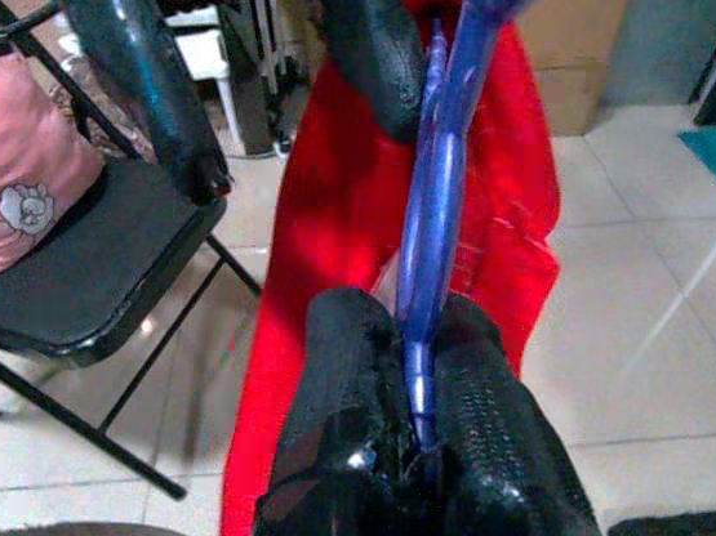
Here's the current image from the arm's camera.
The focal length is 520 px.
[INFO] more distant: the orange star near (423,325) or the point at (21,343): not in the image
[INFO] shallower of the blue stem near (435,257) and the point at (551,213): blue stem near (435,257)
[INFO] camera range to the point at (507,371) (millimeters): 72
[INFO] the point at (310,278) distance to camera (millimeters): 156
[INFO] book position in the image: not visible
